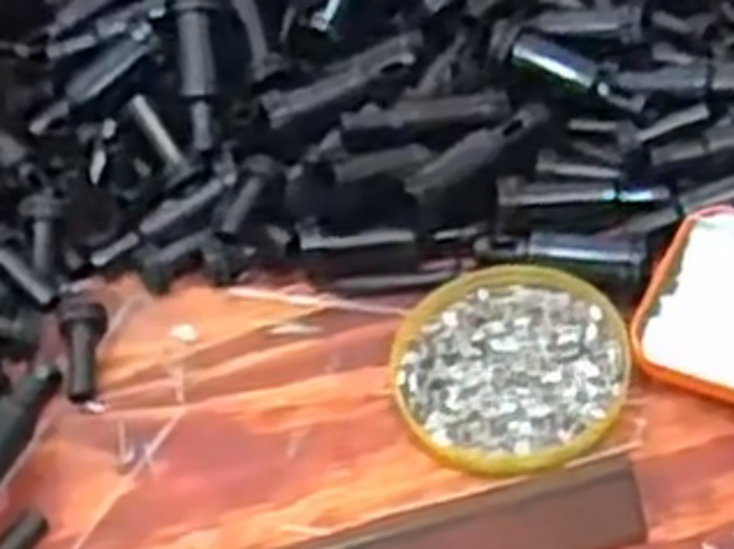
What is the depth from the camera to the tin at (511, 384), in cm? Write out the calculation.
Edge pixels: (389, 370), (632, 370)
Actual span across the line of sight ≈ 8.7 cm
Apparent span = 632 - 389 = 243 px
Focal length ≈ 1510 px
Distance from the camera = focal length · actual span / apparent span = 1510 · 8.7 / 243 = 54.1 cm
